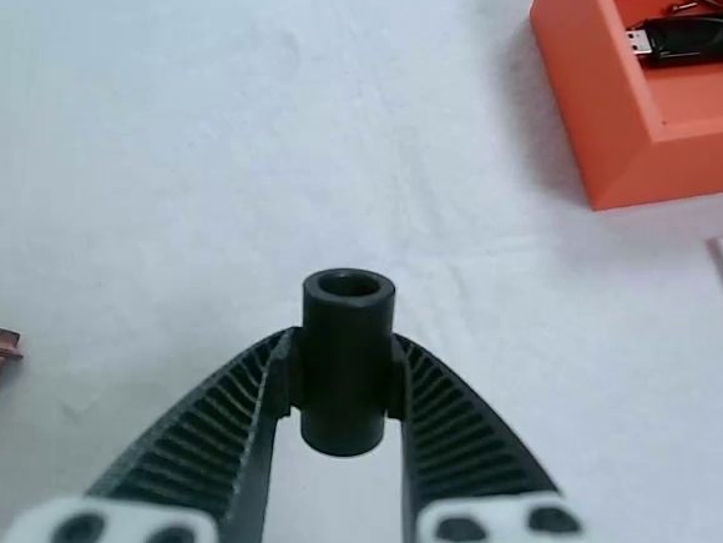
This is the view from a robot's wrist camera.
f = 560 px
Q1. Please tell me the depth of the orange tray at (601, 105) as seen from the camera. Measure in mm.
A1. 207 mm

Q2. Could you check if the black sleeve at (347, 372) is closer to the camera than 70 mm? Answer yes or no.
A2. no

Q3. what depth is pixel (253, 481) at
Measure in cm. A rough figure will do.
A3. 10 cm

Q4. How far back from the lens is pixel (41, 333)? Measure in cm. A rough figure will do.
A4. 21 cm

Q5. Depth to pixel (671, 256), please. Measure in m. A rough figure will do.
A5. 0.22 m

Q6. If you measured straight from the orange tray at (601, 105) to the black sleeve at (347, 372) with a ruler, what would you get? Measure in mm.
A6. 148 mm

